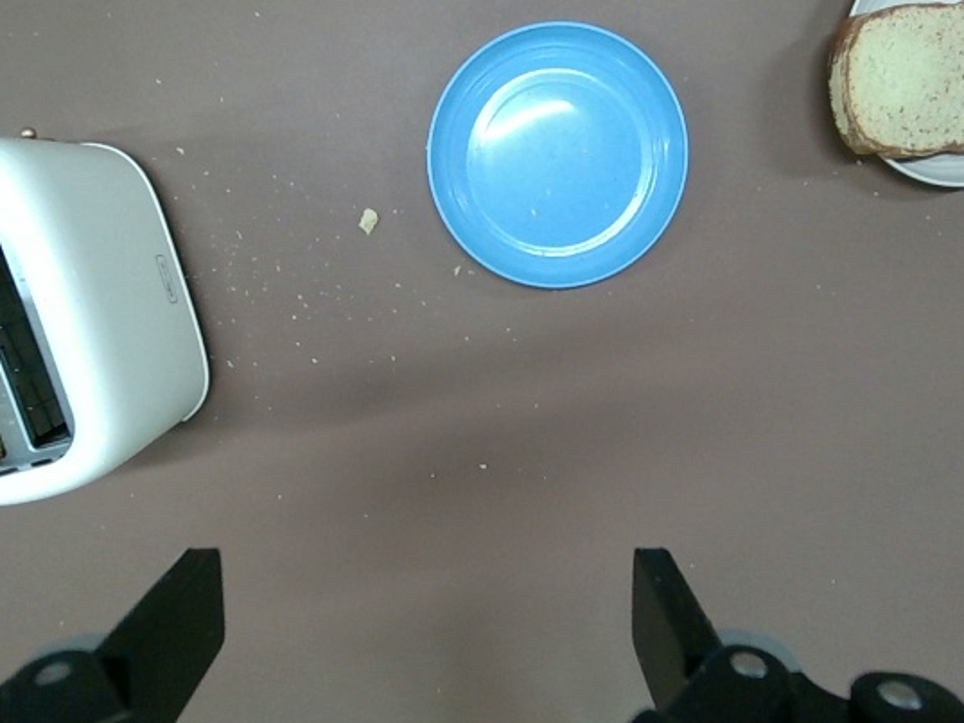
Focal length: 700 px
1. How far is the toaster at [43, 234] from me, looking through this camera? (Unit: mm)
401 mm
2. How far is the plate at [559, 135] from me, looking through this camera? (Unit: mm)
537 mm
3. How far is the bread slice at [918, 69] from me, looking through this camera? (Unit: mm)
507 mm
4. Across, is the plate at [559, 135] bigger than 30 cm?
No
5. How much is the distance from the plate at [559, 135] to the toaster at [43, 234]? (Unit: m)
0.355 m
